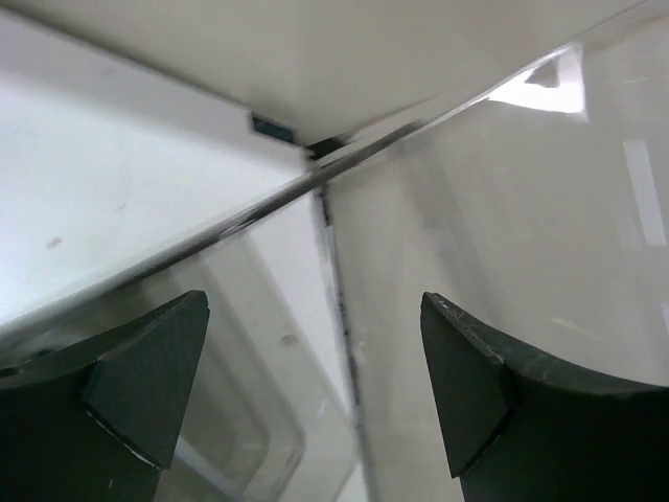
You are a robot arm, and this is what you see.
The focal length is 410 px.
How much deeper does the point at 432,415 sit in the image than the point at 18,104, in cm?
29
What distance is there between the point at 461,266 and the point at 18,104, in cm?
58
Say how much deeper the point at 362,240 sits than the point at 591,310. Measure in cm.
21
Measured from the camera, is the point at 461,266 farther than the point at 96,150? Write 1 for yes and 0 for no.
1
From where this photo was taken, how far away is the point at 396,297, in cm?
70
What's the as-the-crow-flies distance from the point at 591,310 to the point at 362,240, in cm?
37
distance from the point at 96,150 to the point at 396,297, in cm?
49
